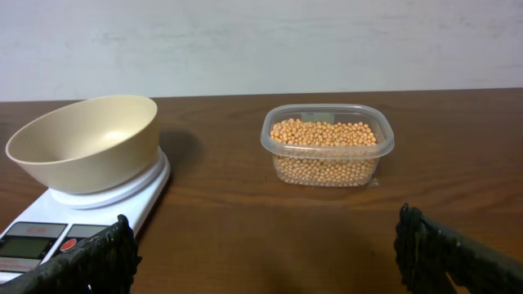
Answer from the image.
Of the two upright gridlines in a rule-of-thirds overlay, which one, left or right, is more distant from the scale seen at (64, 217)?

right

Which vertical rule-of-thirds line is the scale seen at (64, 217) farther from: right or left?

right

